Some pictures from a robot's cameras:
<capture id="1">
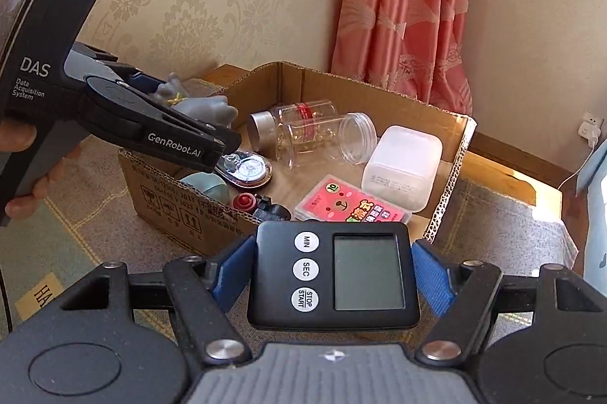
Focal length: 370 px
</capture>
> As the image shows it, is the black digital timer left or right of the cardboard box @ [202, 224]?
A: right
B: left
A
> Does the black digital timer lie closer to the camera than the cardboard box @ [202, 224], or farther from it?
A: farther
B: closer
B
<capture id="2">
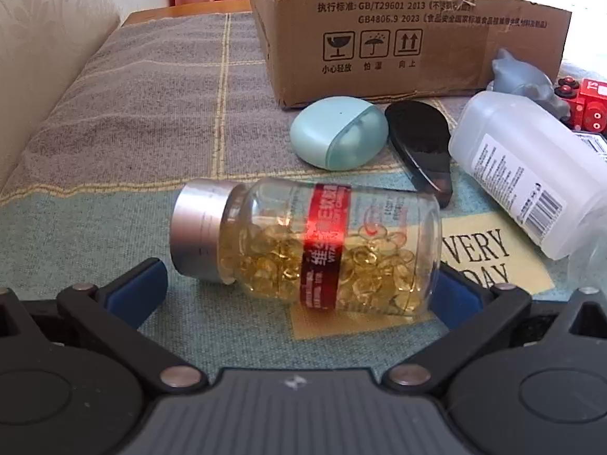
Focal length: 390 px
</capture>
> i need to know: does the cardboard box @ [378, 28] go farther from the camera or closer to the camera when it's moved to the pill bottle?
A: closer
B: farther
A
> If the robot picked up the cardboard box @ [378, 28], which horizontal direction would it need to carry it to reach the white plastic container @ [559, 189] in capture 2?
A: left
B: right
B
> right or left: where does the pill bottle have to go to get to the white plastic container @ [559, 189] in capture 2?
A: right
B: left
A
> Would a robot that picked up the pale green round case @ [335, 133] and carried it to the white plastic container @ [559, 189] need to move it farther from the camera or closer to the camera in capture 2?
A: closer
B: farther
A
